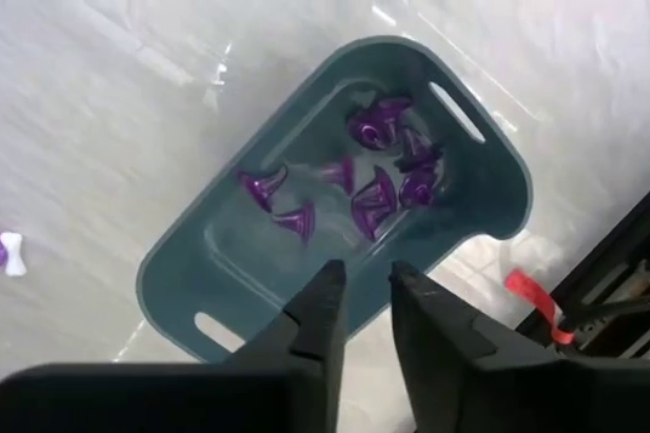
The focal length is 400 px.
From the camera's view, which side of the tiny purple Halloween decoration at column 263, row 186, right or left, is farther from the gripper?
Left.
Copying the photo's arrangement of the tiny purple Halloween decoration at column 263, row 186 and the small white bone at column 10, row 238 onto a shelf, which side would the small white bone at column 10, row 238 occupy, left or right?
Left.
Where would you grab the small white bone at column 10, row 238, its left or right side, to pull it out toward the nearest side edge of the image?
Left.
